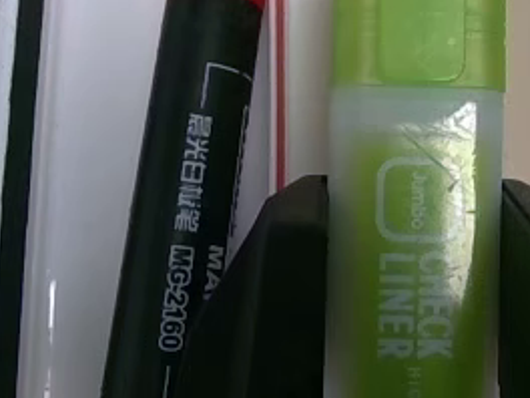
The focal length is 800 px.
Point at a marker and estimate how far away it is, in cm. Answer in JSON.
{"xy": [183, 274], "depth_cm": 13.2}
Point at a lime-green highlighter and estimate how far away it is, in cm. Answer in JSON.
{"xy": [414, 153], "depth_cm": 10.8}
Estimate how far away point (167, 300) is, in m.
0.13
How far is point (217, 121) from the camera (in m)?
0.14
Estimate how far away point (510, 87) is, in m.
0.15
